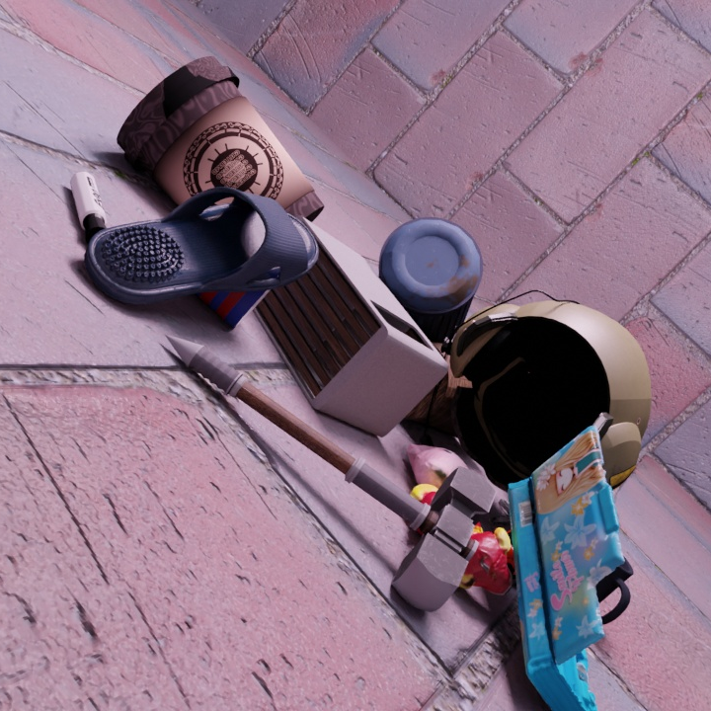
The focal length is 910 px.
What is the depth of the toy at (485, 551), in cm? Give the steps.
Edges: (436, 486), (493, 594)
Real size ≈ 11.8 cm
Size in the image = √((493 − 436)² + (594 − 486)²) = 122 px
Depth = focal length × real size ÷ size in the image = 910 × 11.8 ÷ 122 = 88.0 cm
